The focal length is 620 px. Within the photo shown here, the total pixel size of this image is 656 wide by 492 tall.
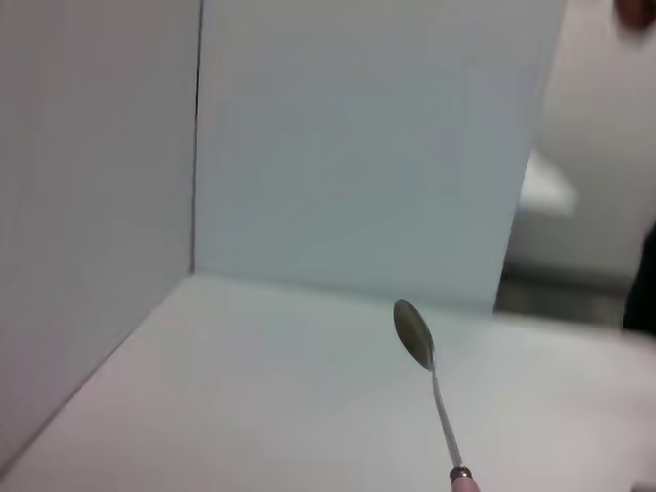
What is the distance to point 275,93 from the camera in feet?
2.337

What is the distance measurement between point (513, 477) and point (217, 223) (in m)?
0.441

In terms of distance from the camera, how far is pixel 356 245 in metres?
0.759

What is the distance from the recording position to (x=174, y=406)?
0.567 metres

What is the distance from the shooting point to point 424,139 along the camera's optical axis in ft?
2.307

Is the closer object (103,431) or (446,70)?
(103,431)

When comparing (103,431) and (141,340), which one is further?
(141,340)

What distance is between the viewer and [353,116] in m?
0.707

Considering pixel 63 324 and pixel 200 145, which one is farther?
pixel 200 145

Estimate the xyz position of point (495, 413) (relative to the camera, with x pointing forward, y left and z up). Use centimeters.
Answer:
(62.3, -17.3, -16.4)

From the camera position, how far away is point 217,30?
0.700 meters

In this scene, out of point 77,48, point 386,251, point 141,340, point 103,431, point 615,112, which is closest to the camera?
point 77,48

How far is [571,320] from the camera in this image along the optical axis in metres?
1.932

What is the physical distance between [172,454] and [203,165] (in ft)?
1.194

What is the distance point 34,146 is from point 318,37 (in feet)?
1.170

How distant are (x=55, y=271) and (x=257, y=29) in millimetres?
354

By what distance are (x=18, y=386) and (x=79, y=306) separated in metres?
0.090

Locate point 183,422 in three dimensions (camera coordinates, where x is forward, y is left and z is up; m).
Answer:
(0.548, 0.120, -0.152)

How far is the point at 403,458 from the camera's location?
0.539 metres

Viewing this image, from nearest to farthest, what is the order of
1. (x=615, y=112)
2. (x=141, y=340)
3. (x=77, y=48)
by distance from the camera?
(x=77, y=48), (x=141, y=340), (x=615, y=112)

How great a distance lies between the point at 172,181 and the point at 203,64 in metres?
0.140

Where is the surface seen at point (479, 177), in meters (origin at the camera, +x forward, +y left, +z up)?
(0.709, -0.179, 0.080)

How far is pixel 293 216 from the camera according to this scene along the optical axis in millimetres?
758
